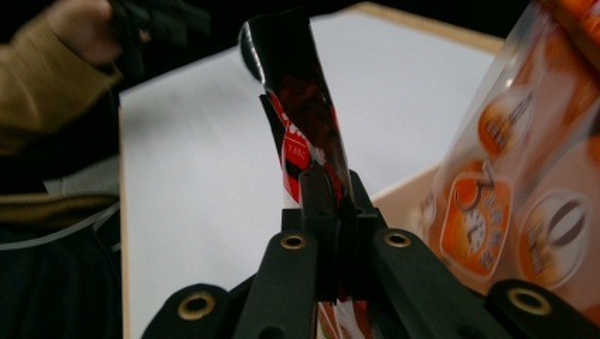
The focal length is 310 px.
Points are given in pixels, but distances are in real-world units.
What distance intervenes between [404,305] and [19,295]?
38.3 cm

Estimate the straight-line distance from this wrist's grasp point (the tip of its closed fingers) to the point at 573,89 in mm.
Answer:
99

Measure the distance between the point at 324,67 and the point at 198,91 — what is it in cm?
21.9

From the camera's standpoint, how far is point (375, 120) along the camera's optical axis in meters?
0.368

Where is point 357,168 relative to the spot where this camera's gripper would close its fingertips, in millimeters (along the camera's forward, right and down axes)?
(204, 51, -7)

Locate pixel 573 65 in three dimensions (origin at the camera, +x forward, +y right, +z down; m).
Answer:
(0.115, 0.103, -0.039)

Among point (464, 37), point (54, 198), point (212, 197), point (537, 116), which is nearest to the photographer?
point (537, 116)

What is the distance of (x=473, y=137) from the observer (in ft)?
0.559

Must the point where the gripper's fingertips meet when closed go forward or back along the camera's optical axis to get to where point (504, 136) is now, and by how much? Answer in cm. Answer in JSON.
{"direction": "forward", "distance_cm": 3.5}

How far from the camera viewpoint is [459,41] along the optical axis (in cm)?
46.9

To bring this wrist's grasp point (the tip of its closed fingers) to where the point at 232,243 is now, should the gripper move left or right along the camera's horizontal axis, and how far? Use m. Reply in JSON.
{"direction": "left", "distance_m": 0.070}

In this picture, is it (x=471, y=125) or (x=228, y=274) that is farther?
(x=228, y=274)

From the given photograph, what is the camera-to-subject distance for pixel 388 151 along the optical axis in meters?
0.324

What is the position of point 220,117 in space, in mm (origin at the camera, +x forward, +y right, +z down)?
(449, -116, -75)

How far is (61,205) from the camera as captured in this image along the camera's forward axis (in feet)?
1.328

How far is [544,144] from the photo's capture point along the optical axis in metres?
0.121

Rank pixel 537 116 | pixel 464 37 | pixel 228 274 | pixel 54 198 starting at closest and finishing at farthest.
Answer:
pixel 537 116
pixel 228 274
pixel 54 198
pixel 464 37

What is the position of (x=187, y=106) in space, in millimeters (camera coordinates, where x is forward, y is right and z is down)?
(497, -181, -102)

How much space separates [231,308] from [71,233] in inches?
16.92

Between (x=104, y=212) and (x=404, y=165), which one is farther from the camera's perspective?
(x=104, y=212)

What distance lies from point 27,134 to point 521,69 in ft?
1.986

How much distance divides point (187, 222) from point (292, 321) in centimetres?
29.1

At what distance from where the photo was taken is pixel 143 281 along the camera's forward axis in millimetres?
274

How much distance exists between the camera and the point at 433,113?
1.160 feet

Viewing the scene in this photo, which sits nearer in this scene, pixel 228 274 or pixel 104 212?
pixel 228 274

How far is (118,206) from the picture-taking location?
0.439m

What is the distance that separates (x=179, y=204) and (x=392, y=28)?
0.464m
